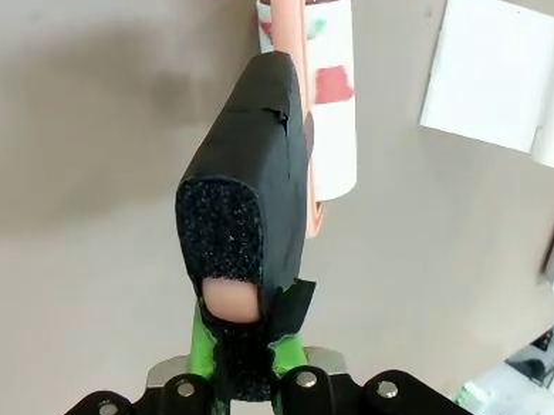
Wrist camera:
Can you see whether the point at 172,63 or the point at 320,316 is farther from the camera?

Of the pair the point at 172,63 and the point at 320,316, the one farther out is the point at 320,316.

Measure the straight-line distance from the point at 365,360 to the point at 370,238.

The vector from the point at 365,360 to the point at 370,238 has a length of 14 cm.

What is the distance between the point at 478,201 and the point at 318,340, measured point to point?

In the real scene, the point at 478,201 and the point at 318,340 are separated by 21 cm, point to point.

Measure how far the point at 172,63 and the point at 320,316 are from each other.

The point at 320,316 lies at a distance from the point at 172,63 of about 22 cm.

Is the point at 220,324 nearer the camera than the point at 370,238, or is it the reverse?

The point at 220,324 and the point at 370,238 differ in depth, and the closer of them is the point at 220,324.

